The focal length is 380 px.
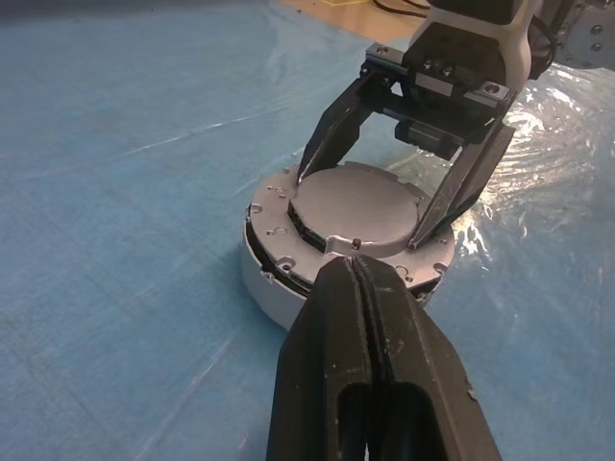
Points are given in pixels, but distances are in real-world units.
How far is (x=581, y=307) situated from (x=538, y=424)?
9.2 cm

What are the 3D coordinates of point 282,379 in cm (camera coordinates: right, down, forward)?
(-0.4, 2.5, 6.3)

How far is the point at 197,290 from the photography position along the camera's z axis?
182 mm

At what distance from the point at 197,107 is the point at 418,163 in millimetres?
192

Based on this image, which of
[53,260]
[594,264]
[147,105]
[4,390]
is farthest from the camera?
[147,105]

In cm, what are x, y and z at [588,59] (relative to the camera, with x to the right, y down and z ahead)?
(16.2, -10.2, 21.6)

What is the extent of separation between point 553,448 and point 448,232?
9.7cm

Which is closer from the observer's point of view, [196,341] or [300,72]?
[196,341]

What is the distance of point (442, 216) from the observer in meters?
0.16

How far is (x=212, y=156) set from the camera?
26.9 cm

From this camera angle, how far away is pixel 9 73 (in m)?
0.31

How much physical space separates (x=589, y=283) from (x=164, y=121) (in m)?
0.32

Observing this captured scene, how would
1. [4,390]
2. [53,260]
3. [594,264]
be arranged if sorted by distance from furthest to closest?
1. [594,264]
2. [53,260]
3. [4,390]

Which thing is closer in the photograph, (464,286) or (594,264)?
(464,286)

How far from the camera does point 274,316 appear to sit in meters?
0.16

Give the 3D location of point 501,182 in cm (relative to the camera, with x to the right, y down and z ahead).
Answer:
(15.8, -4.1, 30.8)

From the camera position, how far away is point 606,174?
355mm

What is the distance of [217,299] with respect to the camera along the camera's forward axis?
18.0 centimetres

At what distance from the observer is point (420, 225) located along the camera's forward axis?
0.521 ft

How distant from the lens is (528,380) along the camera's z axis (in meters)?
0.17

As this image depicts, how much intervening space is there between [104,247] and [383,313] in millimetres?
171

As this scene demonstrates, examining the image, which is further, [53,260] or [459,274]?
[459,274]

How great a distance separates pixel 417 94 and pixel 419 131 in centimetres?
1.9
